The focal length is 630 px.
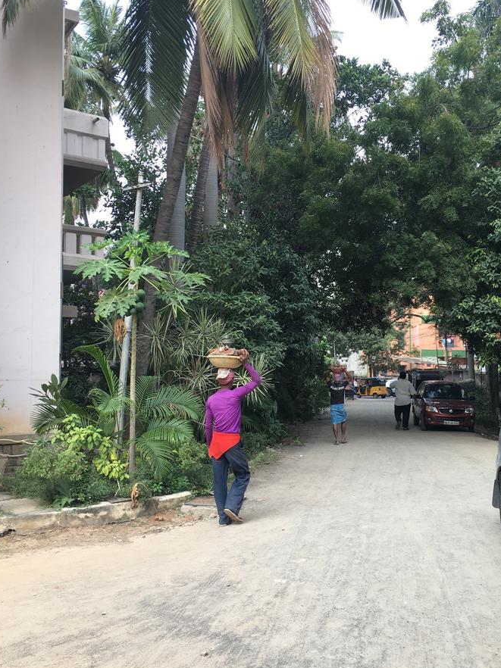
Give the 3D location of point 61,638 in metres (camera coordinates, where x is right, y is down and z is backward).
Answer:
(-1.28, 2.06, -4.31)

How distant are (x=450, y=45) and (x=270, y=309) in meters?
10.1

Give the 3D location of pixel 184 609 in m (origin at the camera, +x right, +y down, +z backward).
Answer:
(-0.50, 2.07, -4.77)

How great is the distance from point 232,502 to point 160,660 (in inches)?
143

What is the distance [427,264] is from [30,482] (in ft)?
34.9

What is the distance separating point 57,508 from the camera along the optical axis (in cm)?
757

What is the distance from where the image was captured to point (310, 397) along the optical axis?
22896 mm

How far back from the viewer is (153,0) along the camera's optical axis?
1160 cm

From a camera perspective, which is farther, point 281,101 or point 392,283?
point 392,283

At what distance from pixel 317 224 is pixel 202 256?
4222 mm

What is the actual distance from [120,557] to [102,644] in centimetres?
230

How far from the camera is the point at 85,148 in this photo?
13.3m

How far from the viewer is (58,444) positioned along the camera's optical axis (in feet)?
26.5

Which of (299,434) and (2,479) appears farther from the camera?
(299,434)

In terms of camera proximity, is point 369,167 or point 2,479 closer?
point 2,479

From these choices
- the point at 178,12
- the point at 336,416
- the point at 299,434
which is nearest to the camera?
the point at 178,12

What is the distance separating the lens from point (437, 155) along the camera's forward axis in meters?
16.0

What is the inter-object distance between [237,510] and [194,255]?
7246 mm

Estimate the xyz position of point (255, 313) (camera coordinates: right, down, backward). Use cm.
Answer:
(11, -42, -1269)

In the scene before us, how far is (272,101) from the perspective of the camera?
12.6 m

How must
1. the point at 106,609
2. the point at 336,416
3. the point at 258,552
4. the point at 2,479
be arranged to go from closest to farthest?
the point at 106,609
the point at 258,552
the point at 2,479
the point at 336,416

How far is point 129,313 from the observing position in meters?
8.34

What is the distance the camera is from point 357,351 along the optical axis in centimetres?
6275
